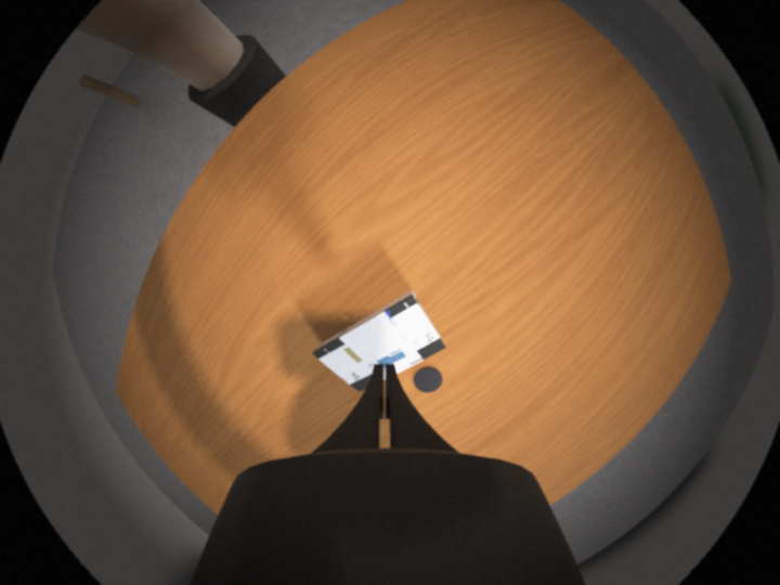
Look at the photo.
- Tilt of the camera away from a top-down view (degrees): 10 degrees
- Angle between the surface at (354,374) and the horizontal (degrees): 27 degrees
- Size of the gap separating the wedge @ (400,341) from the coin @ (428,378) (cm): 0.5 cm
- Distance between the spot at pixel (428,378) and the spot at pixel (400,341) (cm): 3.9 cm
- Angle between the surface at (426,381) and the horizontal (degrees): 0 degrees
